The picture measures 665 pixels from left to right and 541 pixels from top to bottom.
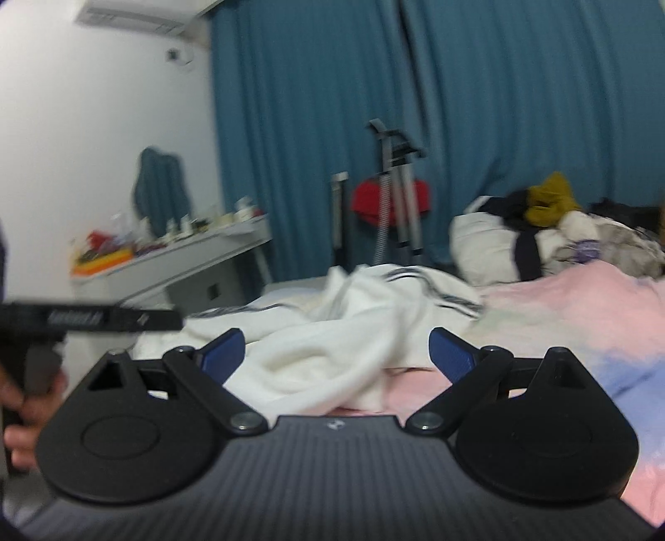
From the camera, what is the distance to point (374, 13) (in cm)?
132.5

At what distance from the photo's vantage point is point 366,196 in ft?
5.063

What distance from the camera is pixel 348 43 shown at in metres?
1.453

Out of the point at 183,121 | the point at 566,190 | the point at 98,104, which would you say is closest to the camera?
the point at 566,190

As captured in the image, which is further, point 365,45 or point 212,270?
point 212,270

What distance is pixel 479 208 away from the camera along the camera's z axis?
135.8 cm

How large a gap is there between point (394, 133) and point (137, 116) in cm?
152.6

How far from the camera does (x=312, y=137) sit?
5.663 ft

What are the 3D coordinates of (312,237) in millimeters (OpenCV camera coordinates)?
(-149, -150, 1902)

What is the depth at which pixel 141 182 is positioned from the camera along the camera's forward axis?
1.492 metres

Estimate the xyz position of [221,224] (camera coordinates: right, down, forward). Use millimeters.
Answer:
(-704, -225, 1792)

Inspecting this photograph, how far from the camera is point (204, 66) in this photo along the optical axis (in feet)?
6.172

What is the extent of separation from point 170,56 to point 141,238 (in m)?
1.326

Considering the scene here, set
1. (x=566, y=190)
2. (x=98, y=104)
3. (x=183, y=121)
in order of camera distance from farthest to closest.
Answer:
(x=183, y=121) > (x=98, y=104) > (x=566, y=190)

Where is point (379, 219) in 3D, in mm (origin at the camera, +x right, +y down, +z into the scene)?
(222, -218, 1593)

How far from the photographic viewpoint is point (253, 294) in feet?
7.163

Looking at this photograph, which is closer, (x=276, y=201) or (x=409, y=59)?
(x=409, y=59)

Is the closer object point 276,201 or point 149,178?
point 149,178

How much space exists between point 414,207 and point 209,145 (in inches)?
61.07

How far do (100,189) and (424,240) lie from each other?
1791 mm

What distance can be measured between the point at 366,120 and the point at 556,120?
3.334 feet

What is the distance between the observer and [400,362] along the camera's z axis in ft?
1.447

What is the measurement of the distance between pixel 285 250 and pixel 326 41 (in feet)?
4.476
